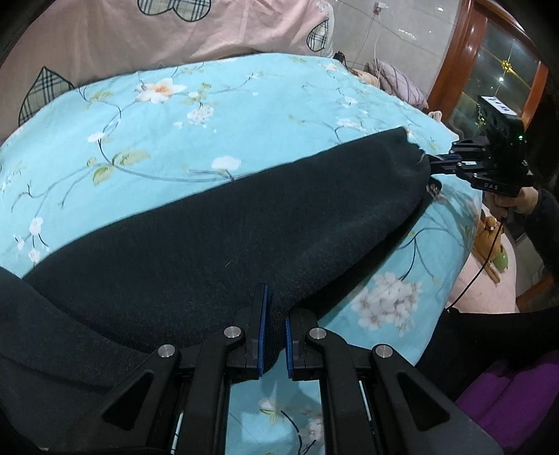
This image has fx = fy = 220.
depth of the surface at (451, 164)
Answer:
The surface at (451, 164) sits 7.9 in from the camera.
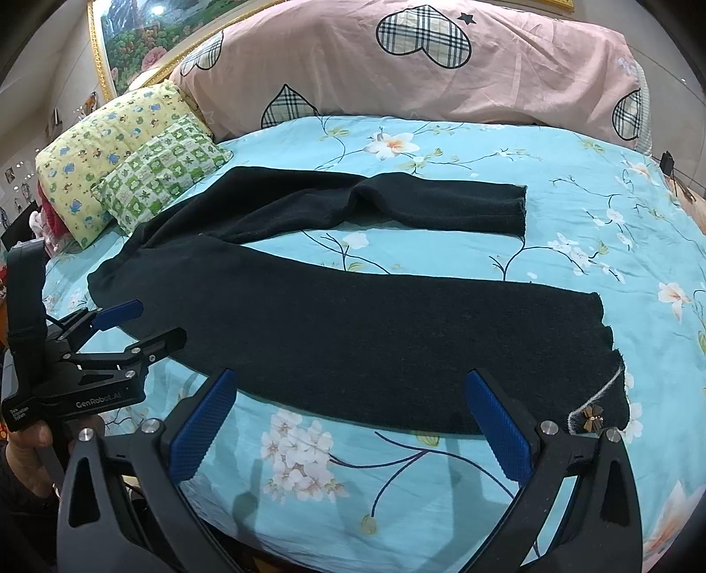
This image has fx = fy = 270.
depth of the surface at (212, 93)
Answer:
The surface at (212, 93) sits 21.6 in from the camera.
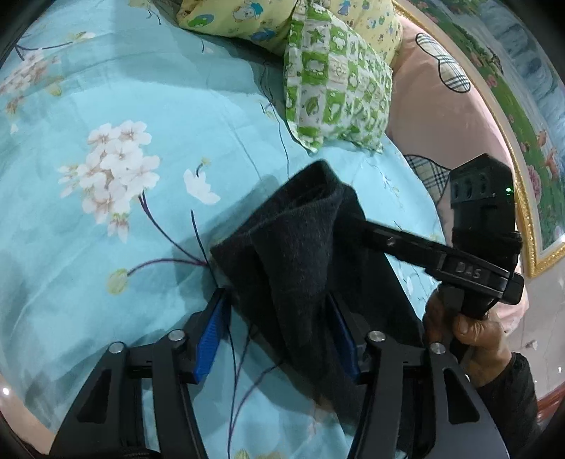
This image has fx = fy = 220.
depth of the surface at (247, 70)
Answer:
The surface at (247, 70) sits 8.4 in from the camera.
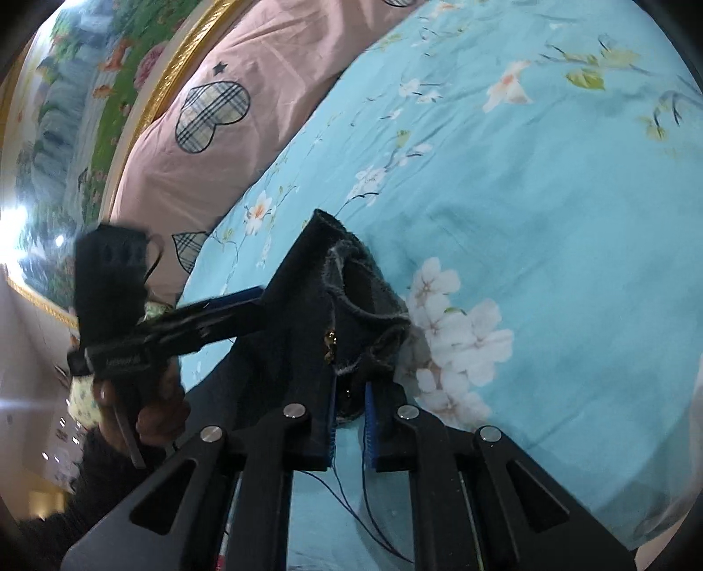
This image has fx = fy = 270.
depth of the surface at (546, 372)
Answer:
The surface at (546, 372) sits 2.6 in from the camera.
